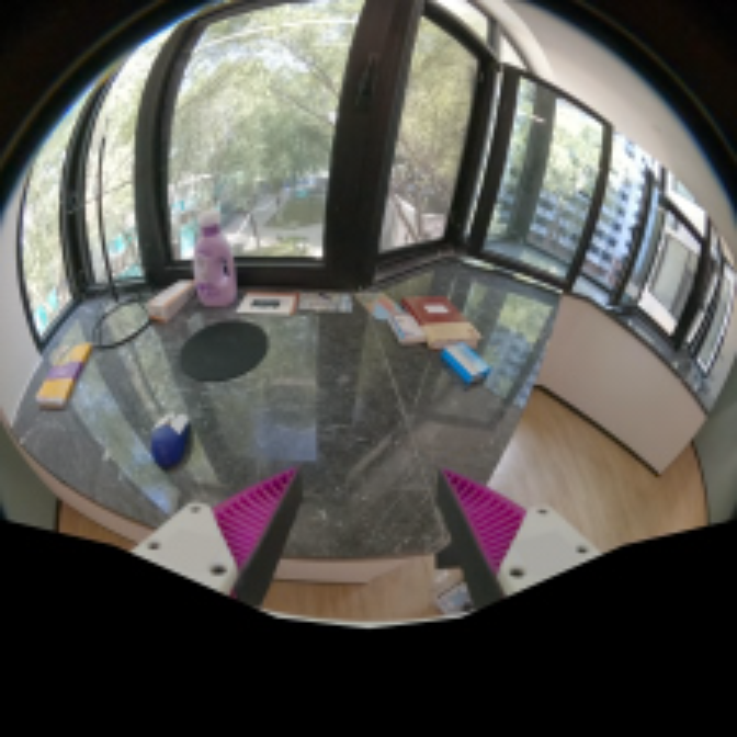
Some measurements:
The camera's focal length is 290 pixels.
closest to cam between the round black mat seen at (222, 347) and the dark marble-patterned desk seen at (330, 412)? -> The dark marble-patterned desk is nearer the lens.
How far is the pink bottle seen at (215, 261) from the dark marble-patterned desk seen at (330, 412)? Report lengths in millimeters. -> Just about 503 mm.
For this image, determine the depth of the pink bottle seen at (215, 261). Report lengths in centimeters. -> 63.8 cm.
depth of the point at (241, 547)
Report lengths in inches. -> It's about 3.1 in away.
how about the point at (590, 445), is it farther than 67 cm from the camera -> Yes.
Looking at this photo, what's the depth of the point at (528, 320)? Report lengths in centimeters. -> Maybe 92.1 cm.
